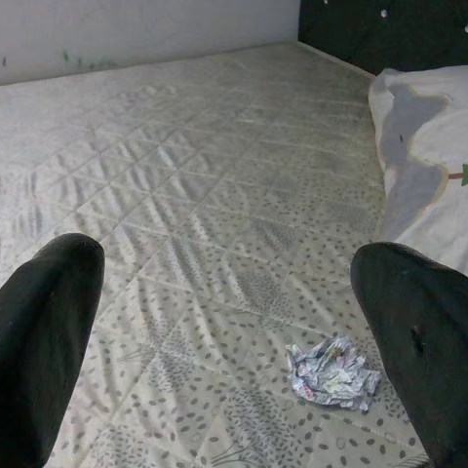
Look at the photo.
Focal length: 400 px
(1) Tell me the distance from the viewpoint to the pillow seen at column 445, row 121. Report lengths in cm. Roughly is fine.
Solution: About 59cm from the camera.
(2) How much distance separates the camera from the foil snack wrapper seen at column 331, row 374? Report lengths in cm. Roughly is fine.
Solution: Looks like 41cm.
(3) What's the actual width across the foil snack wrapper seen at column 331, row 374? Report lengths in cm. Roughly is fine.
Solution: I'd estimate 9cm.
